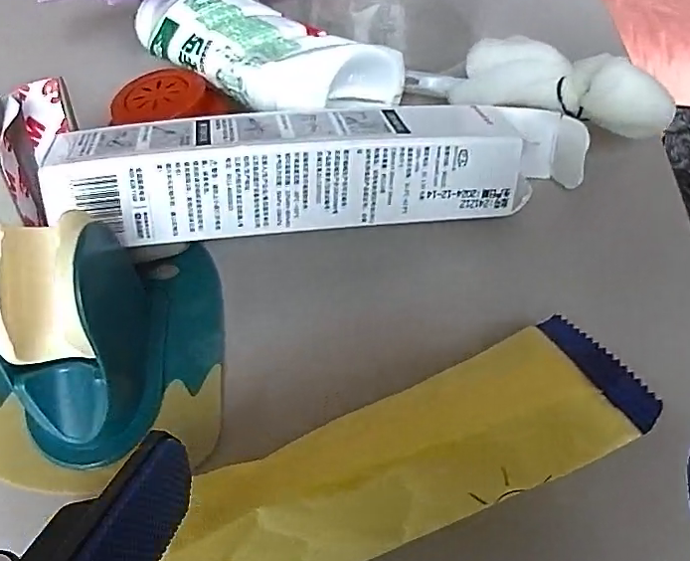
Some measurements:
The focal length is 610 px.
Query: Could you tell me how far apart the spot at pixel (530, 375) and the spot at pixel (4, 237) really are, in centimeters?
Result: 13.5
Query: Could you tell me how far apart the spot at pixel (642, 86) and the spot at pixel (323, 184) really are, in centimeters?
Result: 10.4
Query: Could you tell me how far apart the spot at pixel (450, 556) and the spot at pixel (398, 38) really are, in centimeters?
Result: 20.2
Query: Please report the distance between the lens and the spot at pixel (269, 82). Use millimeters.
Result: 188
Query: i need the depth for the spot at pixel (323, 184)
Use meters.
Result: 0.171
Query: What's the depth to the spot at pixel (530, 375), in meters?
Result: 0.142
